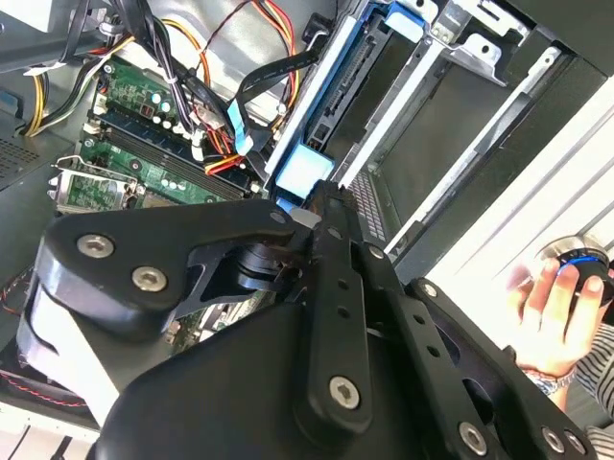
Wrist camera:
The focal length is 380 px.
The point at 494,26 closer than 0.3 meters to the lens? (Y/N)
Y
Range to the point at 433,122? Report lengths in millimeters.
The camera is 284 millimeters from the point at 433,122.
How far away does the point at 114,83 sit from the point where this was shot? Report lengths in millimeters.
It's roughly 315 millimeters from the lens.
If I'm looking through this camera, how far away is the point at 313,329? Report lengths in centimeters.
Somewhere near 7.3 centimeters.
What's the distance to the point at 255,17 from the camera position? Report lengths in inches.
I'd estimate 11.9 inches.
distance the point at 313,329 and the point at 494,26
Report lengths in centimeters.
Best guess: 14.9 centimeters.
